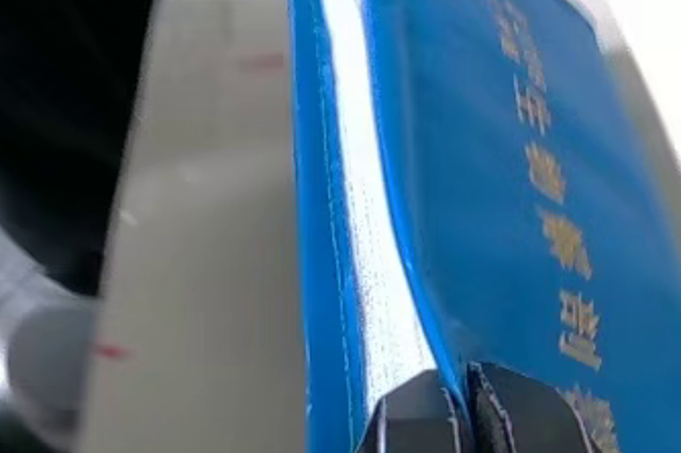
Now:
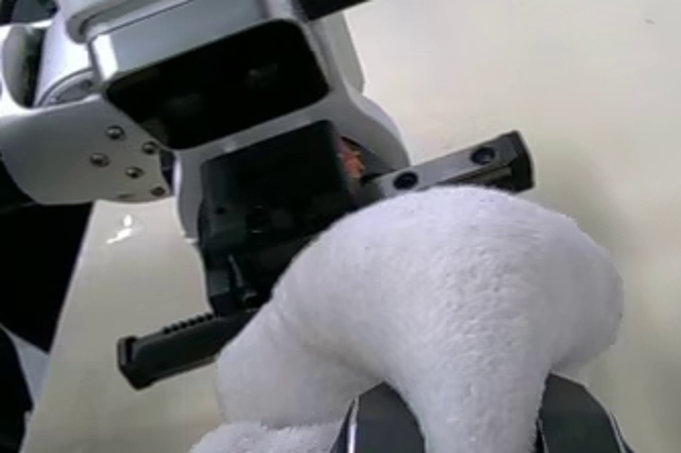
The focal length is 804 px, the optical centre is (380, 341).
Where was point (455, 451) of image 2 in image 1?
moved
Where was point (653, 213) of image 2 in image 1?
out of view
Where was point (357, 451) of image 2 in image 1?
on the gripper
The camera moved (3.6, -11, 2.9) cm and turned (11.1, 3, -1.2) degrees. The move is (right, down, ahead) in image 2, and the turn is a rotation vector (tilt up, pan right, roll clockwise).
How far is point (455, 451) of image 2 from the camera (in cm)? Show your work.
Same point in image 1: it moved, so can't triangulate
Depth ≈ 7.0 cm
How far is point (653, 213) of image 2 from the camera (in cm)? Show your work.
Same point in image 1: out of view, so can't triangulate
Depth ≈ 29.7 cm
